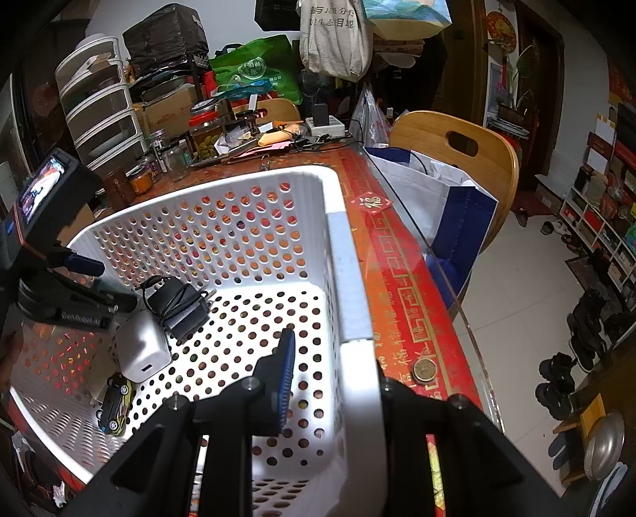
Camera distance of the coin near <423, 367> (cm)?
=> about 18 cm
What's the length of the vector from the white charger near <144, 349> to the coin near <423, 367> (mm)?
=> about 243 mm
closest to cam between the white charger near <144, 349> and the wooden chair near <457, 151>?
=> the white charger
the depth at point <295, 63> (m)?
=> about 0.83 m
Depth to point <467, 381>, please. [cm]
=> about 17 cm
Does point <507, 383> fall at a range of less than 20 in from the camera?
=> no
